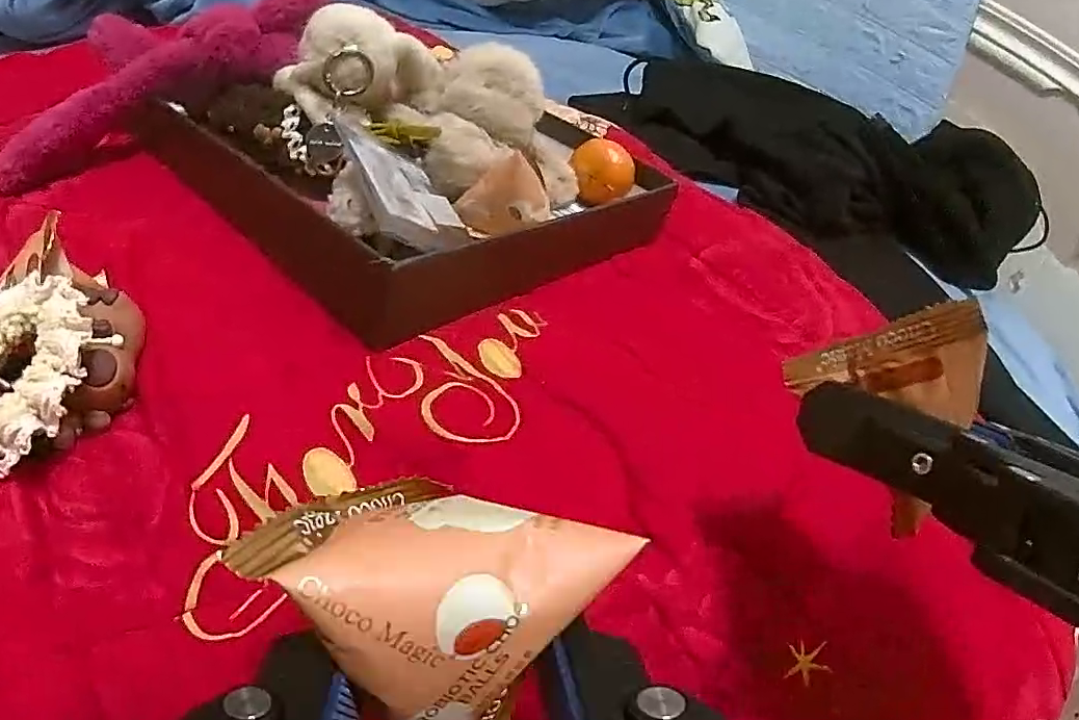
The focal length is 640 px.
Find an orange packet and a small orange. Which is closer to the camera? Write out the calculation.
Orange packet: pixel (432, 593), depth ~ 8.4 cm
Small orange: pixel (605, 171), depth ~ 33.0 cm
Comparison: 8.4 < 33.0
Closer: orange packet
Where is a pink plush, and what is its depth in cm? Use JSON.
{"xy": [230, 44], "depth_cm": 31.5}
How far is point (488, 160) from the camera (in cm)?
28.7
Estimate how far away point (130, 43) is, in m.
0.316
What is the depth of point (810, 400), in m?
0.142
